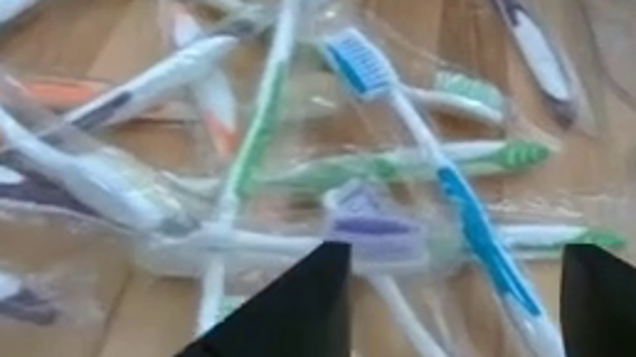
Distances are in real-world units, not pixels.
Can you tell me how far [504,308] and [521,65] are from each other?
149 millimetres

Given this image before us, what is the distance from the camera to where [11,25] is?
299 millimetres

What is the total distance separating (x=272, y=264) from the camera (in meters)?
0.234

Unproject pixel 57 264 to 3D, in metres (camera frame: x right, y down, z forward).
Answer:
(-0.076, 0.025, 0.244)

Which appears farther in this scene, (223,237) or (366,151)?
(366,151)

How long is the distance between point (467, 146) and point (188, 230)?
0.432 feet

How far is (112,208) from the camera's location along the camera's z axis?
0.711 ft

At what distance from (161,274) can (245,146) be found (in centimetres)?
4.9

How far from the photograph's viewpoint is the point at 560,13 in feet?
1.385

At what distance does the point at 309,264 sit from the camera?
0.099m

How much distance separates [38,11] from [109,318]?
0.132m

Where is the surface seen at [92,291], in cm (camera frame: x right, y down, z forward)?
(-6.5, 3.3, 24.2)

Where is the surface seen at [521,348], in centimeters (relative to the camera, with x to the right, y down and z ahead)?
(6.8, 5.7, 26.7)

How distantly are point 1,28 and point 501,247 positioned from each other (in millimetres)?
192

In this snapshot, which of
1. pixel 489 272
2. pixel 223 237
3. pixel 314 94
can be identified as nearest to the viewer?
pixel 223 237

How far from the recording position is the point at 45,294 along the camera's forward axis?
21.6cm

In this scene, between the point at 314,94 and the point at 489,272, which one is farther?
the point at 314,94

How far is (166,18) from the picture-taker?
12.56 inches

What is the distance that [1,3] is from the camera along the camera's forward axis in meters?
0.293

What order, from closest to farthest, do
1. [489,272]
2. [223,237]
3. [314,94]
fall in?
[223,237] → [489,272] → [314,94]

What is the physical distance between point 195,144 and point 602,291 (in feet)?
0.699

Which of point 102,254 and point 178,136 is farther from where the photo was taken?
point 178,136

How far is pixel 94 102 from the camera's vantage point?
26.8 cm
